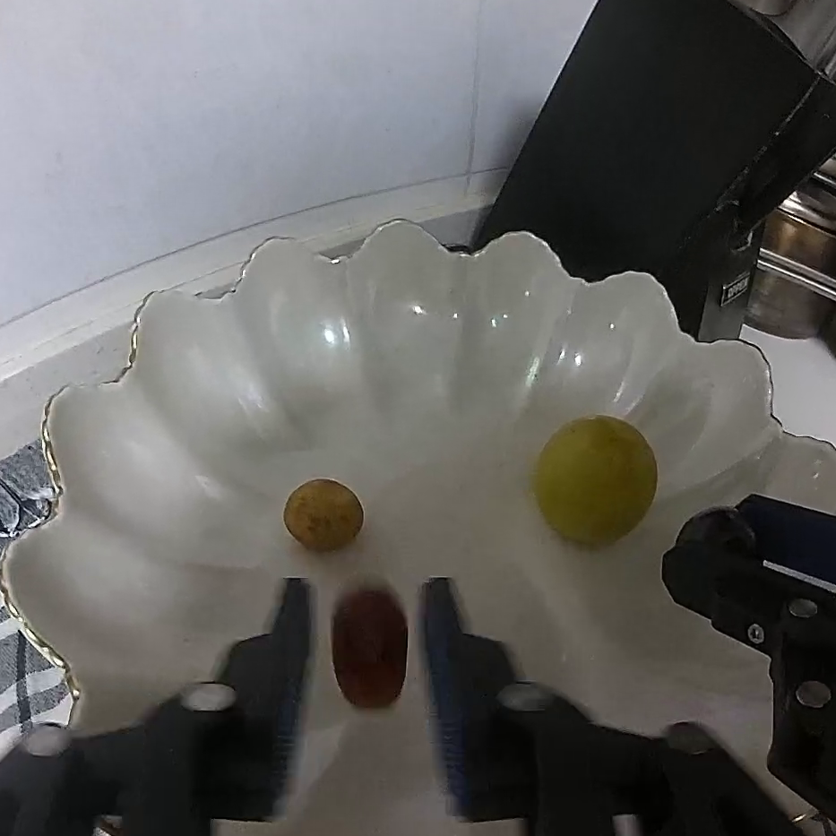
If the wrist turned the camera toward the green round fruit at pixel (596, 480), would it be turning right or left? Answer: Right.
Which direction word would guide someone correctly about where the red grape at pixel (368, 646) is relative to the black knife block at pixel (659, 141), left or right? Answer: Left.
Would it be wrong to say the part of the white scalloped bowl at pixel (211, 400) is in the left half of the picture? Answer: No.
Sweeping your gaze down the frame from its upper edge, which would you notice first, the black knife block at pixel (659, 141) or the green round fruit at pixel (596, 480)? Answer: The black knife block.
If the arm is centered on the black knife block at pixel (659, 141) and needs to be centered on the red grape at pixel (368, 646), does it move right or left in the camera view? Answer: Left.
